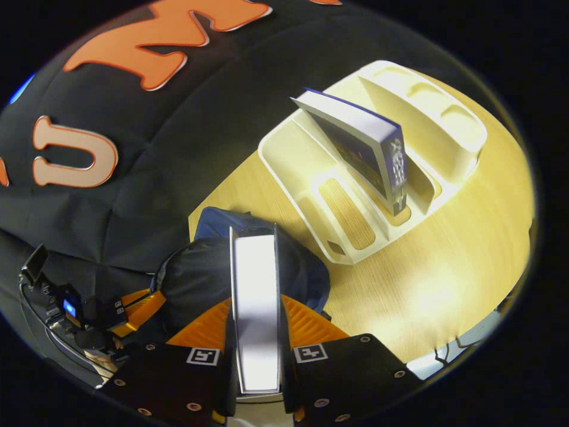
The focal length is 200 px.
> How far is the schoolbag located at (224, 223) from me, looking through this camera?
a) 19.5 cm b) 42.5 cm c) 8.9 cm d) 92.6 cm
b
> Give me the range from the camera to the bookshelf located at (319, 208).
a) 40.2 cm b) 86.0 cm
a
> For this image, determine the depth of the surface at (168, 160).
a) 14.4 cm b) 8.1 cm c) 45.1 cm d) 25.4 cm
c
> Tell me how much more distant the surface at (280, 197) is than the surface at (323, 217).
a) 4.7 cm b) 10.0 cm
b
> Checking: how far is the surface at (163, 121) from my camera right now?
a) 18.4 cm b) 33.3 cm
b
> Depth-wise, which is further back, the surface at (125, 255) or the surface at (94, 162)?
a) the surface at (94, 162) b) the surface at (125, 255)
b
